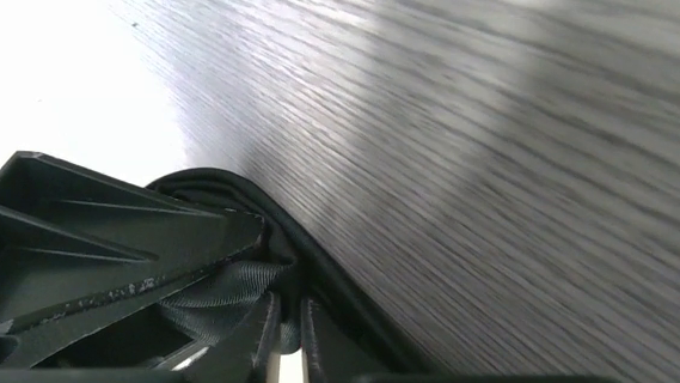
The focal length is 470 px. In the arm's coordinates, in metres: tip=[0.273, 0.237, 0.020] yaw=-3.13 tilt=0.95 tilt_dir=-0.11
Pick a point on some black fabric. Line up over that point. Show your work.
Black fabric: at (293, 267)
Spot straight below the gripper: (316, 288)
Offset right in the picture ≈ -0.001 m
Offset up in the picture ≈ 0.016 m
Picture right, in the arm's axes = (cos(yaw), sin(yaw)) = (cos(-3.13), sin(-3.13)) = (-1.000, -0.012)
Picture up, in the arm's axes = (-sin(yaw), cos(yaw)) = (0.012, -1.000)
Move = offset right * picture right + offset up * picture up = -0.001 * (-1.000, -0.012) + 0.016 * (0.012, -1.000) = (0.001, -0.016) m
New position = tip + move = (0.273, 0.237) + (0.001, -0.016) = (0.274, 0.221) m
Length of the move = sqrt(0.001^2 + (-0.016)^2) = 0.016 m
Lined up before moving (within 0.02 m)? 0.016 < 0.02, so yes
